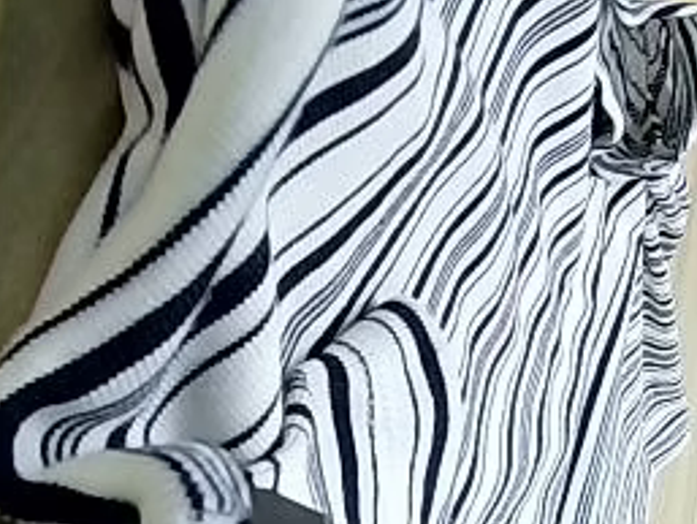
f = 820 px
How far into the scene is point [627, 316], counting from the camera? (Unit: metres)
That's 0.336 m.

How much farther into the scene does point [546, 115] lie than point [375, 354]? (Unit: metres)
0.099 m more distance.

Need the farther of point [451, 180] and point [486, 419] from the camera.
It's point [486, 419].

Kindly provide the distance between point [546, 115] and point [627, 316]. (Unit: metres)
It comes to 0.128 m.

Distance of point [264, 435] from the lens? (Unit: metres)
0.088 m or so.

Find out if point [489, 305] is farther than 0.3 m from the camera
no

